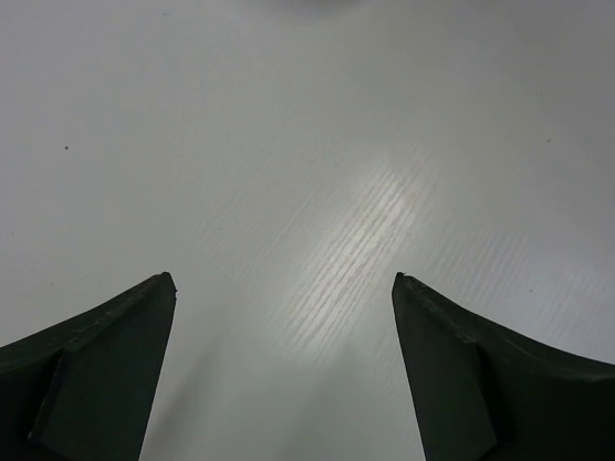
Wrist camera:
I'm trying to tell which is farther from the camera, the point at (363, 50) or the point at (29, 249). Answer in JSON. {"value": "point at (363, 50)"}
Using depth, how far is the point at (610, 418) from the point at (363, 50)? Report lengths in inches. Round it. Answer in JSON. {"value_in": 13}
Depth reading at the point at (1, 342)? Report lengths in inches. Round it. Answer in JSON. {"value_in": 11}
Which is at less depth: the point at (202, 278) or the point at (610, 418)? Answer in JSON. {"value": "point at (610, 418)"}
